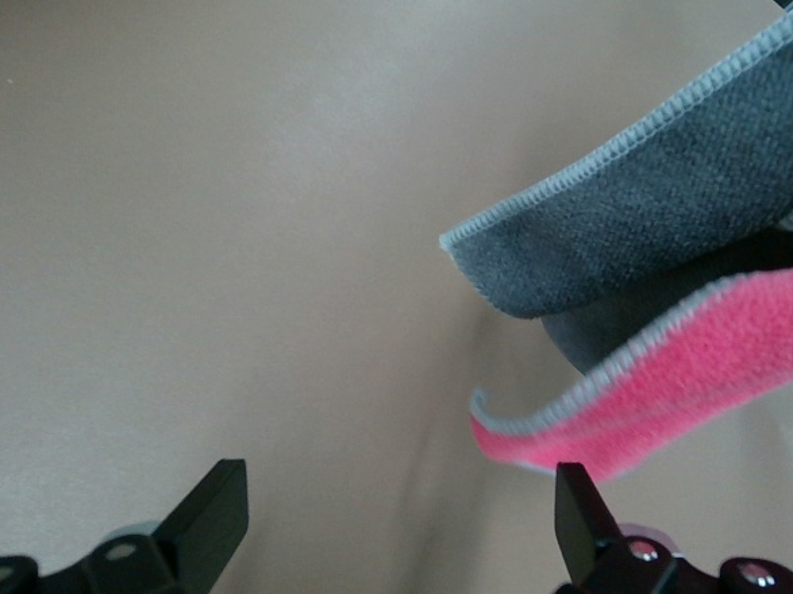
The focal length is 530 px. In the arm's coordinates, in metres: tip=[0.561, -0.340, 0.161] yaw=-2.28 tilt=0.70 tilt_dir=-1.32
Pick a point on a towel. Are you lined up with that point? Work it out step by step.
Towel: pixel (703, 378)
Where the gripper would land if lowered vertically: (295, 504)
Gap right in the image ≈ 0.080 m
Gap up in the image ≈ 0.025 m
Image right, in the arm's axes = (cos(yaw), sin(yaw)) = (cos(-2.28), sin(-2.28)) = (-0.651, -0.759)
Image up, in the arm's axes = (-sin(yaw), cos(yaw)) = (0.759, -0.651)
Move = gap right · image right + gap up · image up = 0.080 · (-0.651, -0.759) + 0.025 · (0.759, -0.651) = (-0.033, -0.077) m
Target = tip + move = (0.561, -0.340) + (-0.033, -0.077) = (0.528, -0.417) m
Distance to move = √((-0.033)² + (-0.077)²) = 0.084 m
Lined up (within 0.02 m)? 0.084 ≥ 0.02, so no
